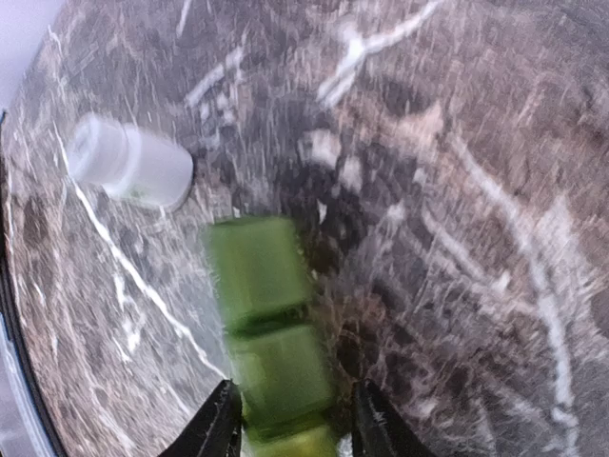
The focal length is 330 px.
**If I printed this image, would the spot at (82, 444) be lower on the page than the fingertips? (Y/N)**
Y

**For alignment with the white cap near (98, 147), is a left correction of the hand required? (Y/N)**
Y

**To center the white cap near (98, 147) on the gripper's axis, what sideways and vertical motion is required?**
left by 0.068 meters, up by 0.071 meters

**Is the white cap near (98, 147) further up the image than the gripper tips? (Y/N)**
Y

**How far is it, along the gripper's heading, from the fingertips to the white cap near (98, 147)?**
0.037 meters

